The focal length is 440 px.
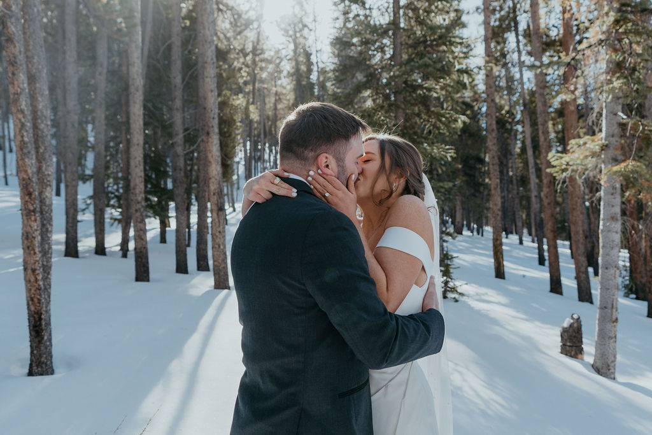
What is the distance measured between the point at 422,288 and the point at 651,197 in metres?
7.97

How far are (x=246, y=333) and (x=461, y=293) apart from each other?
1079cm

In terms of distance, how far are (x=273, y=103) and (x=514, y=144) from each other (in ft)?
76.4

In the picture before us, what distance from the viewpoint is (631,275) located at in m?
16.0

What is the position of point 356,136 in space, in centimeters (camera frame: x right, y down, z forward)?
(12, -33, 180)

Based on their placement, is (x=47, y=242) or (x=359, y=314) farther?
(x=47, y=242)

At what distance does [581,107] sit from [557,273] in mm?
9944

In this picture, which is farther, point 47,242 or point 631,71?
point 631,71

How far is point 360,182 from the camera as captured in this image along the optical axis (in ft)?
7.93

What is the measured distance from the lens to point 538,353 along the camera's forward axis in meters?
7.72

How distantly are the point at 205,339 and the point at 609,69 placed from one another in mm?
7801

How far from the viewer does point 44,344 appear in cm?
510

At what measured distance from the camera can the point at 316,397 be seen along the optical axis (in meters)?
1.54

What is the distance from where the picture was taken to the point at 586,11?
307 inches

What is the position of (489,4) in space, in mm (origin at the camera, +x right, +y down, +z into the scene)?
(5990, -7769, 16109)

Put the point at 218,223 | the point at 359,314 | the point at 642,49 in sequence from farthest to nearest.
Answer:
the point at 218,223
the point at 642,49
the point at 359,314

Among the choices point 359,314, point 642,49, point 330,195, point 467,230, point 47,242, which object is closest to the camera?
point 359,314

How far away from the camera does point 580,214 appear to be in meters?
13.9

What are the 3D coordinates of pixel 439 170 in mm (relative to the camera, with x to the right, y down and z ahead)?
(3405, -1412, 13211)

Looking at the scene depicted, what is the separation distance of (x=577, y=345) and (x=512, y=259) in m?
16.2

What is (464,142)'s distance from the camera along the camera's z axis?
27828 mm

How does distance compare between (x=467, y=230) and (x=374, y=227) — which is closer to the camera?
(x=374, y=227)

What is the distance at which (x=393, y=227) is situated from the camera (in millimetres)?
2029
